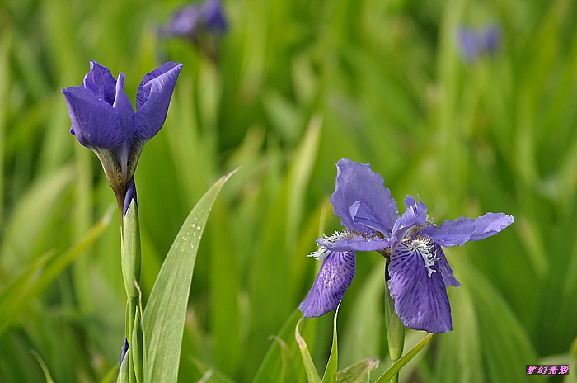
the white crest on petal at <330, 242> - width = 0.3 in
the white crest on petal at <330, 242> longest dimension = 0.9 in
camera-to-white crest on petal at <330, 242> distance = 16.9 in
